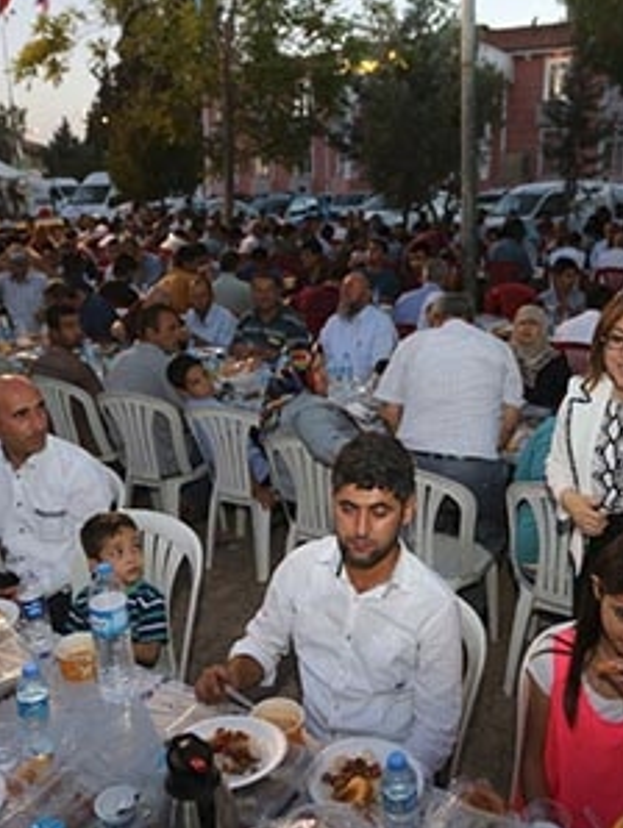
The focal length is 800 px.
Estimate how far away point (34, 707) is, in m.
2.29
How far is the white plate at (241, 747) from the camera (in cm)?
215.6
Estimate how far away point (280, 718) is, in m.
2.27
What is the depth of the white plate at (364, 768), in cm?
209.3
